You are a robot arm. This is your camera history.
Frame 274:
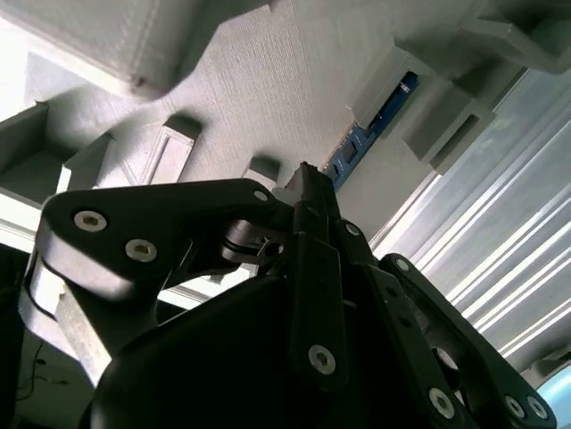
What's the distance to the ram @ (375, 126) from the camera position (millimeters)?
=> 159
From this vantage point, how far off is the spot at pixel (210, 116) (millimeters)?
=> 180
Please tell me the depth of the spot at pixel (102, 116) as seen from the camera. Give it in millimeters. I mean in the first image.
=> 181
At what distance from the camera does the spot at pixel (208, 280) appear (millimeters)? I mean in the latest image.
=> 253
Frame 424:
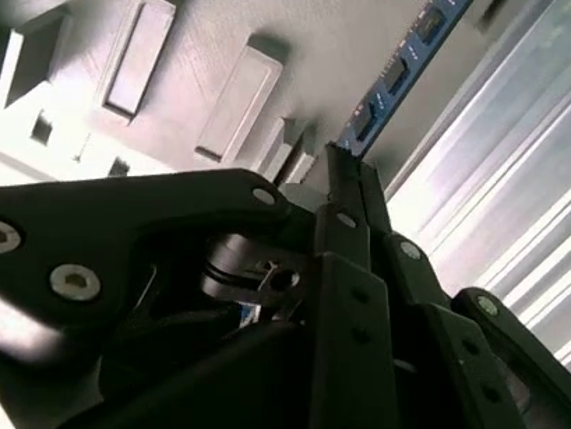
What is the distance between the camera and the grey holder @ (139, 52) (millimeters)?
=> 229
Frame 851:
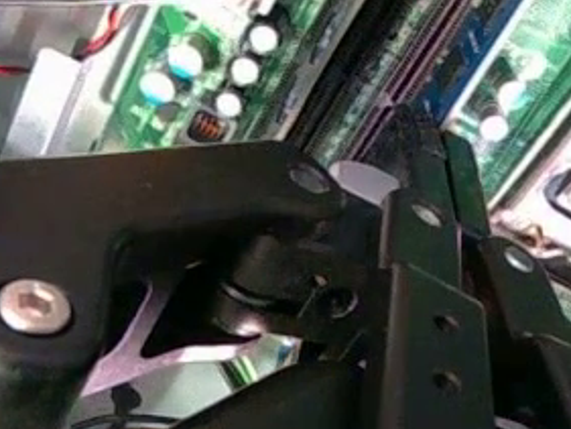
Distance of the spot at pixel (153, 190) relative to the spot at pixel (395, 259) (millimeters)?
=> 33
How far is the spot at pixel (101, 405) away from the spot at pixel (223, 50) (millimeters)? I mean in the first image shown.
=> 152
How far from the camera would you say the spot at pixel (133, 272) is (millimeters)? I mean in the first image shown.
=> 70
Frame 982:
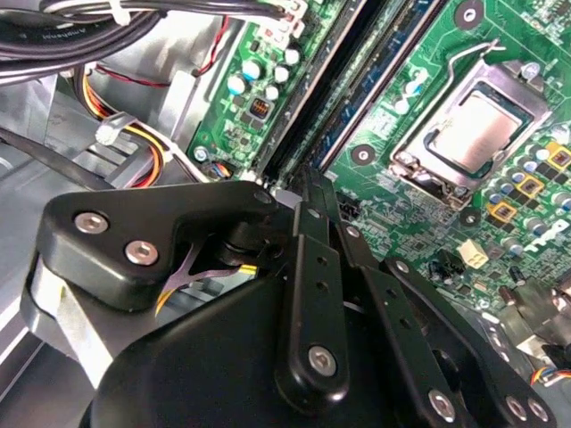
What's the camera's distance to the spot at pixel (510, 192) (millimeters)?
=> 187
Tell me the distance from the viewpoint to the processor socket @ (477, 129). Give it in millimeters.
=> 167
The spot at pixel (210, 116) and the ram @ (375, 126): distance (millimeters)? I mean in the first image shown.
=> 82
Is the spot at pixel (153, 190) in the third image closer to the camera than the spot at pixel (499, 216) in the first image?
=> Yep
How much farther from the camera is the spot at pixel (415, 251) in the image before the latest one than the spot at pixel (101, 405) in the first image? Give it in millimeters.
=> 62
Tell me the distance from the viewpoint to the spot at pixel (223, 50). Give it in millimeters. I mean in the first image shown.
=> 163
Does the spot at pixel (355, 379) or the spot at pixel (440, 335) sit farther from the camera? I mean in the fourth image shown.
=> spot at pixel (440, 335)
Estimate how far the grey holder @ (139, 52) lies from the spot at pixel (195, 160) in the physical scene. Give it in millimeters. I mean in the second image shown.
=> 55
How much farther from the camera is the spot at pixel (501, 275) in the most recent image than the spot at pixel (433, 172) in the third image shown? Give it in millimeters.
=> 75
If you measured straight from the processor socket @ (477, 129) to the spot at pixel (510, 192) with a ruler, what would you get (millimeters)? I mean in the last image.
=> 45
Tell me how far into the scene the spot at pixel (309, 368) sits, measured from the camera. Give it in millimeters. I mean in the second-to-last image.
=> 90
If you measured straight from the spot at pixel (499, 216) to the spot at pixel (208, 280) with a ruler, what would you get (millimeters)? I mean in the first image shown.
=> 196
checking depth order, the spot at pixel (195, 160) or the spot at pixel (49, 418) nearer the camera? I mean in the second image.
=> spot at pixel (49, 418)
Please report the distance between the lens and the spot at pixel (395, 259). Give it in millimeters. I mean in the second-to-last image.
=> 109
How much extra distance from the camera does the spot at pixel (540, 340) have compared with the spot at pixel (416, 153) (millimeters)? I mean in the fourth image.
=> 29
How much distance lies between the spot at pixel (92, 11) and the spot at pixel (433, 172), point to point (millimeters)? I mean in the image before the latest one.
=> 100
